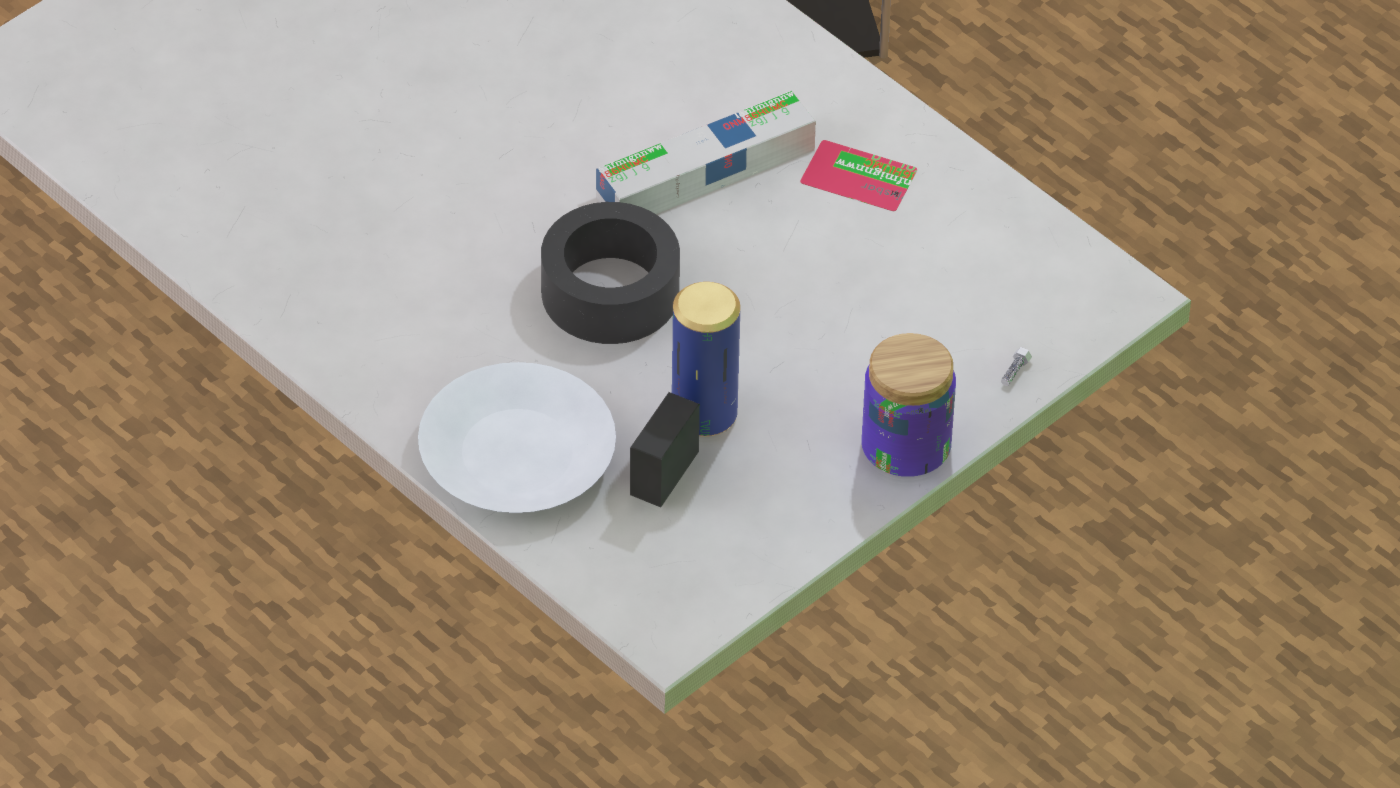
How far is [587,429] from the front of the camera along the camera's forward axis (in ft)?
14.179

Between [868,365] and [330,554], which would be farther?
[330,554]

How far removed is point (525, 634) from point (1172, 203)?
0.878 m

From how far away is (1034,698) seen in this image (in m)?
5.206

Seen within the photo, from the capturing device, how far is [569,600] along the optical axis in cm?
422.2

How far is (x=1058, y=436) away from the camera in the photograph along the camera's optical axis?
5423 mm

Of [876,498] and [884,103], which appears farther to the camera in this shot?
[884,103]

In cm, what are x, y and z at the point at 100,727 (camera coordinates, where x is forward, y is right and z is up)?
(516.7, -57.2, -31.8)

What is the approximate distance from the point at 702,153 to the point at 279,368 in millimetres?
401

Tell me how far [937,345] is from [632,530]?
281mm

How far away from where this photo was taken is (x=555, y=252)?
439.7 centimetres

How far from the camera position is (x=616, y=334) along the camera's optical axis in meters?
4.388

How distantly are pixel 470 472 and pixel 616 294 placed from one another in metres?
0.195

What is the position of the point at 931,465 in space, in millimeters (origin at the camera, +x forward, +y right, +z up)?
(4299, 184, -57)

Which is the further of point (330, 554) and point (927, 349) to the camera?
point (330, 554)

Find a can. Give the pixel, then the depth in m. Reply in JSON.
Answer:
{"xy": [707, 353], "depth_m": 4.252}

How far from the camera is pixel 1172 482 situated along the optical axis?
17.670 ft

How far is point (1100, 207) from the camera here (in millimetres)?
5629
